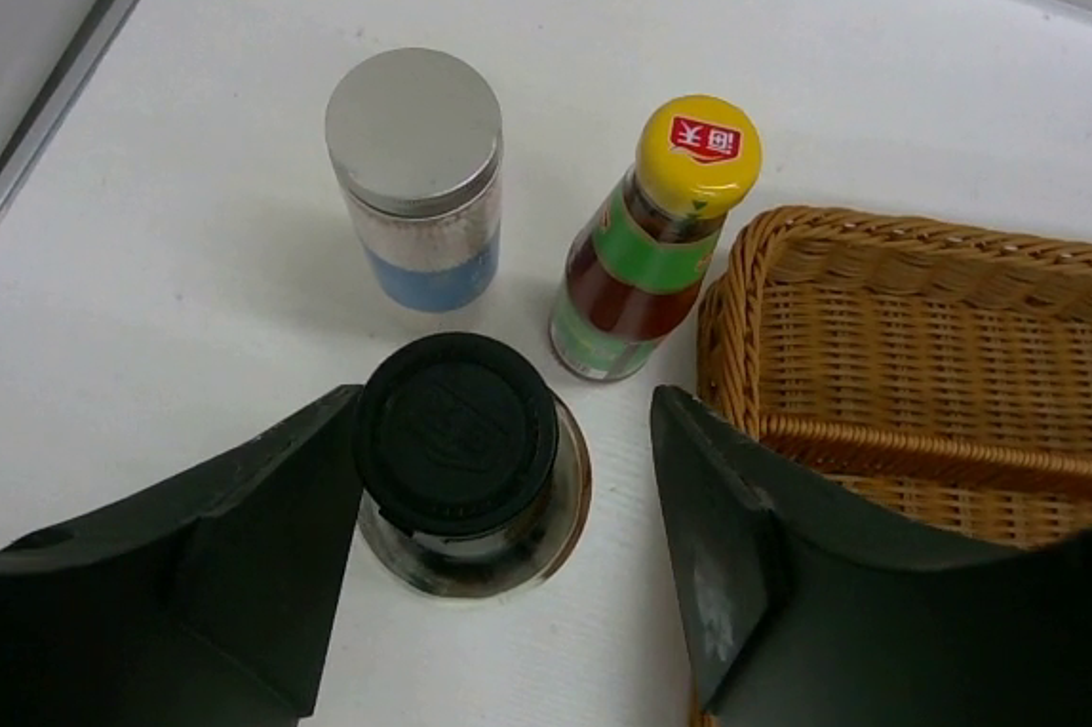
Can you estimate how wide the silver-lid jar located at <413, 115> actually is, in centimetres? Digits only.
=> 5.2
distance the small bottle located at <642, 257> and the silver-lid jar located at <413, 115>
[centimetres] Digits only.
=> 8.6
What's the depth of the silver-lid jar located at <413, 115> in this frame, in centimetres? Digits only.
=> 23.9
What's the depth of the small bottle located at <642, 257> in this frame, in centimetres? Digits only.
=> 23.5
